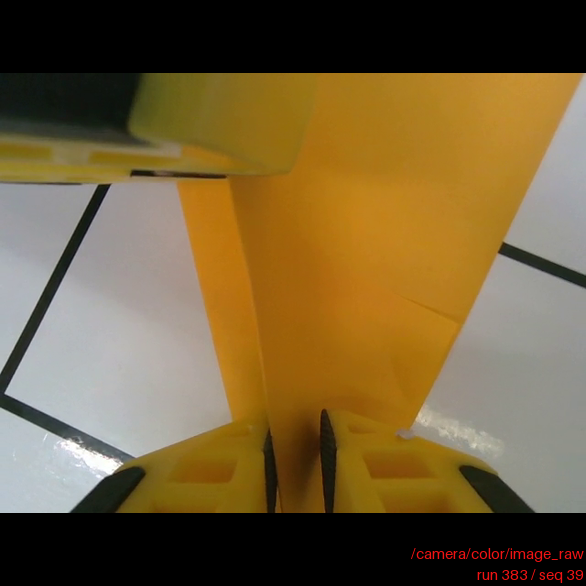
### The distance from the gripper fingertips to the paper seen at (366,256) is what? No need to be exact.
5 centimeters

